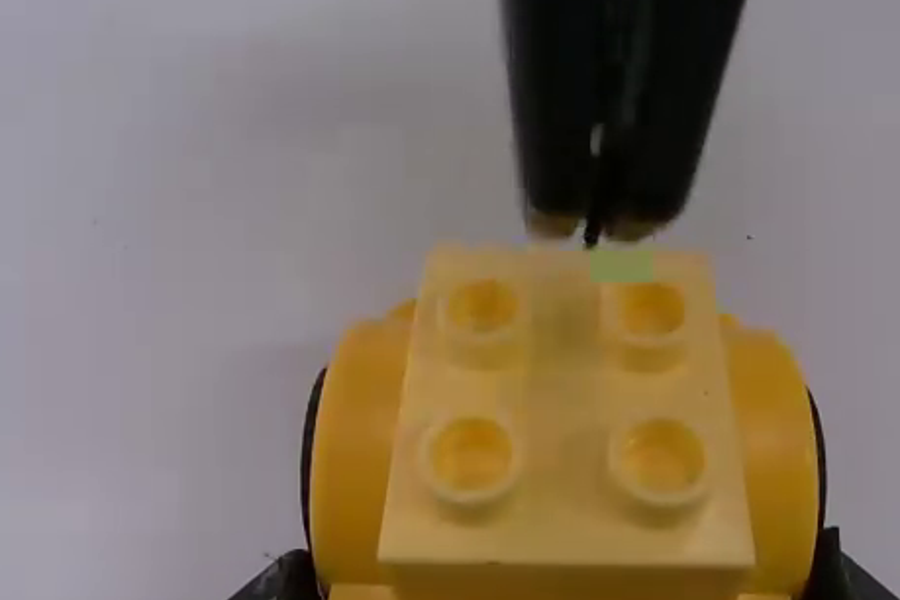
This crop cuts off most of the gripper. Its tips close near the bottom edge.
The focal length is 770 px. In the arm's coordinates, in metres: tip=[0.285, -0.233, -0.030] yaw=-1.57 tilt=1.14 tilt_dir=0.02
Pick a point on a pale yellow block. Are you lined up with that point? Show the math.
Pale yellow block: at (567, 512)
Going straight down, the gripper lands at: (548, 599)
Gap right in the image ≈ 0.003 m
Gap up in the image ≈ -0.004 m
Image right, in the arm's axes = (cos(yaw), sin(yaw)) = (cos(-1.57), sin(-1.57)) = (0.001, -1.000)
Image up, in the arm's axes = (-sin(yaw), cos(yaw)) = (1.000, 0.001)
Move = gap right * image right + gap up * image up = 0.003 * (0.001, -1.000) + (-0.004) * (1.000, 0.001) = (-0.004, -0.003) m
Target = tip + move = (0.285, -0.233) + (-0.004, -0.003) = (0.281, -0.236) m
Length of the move = sqrt((-0.004)^2 + (-0.003)^2) = 0.005 m
Lined up (within 0.02 m)? 0.005 < 0.02, so yes
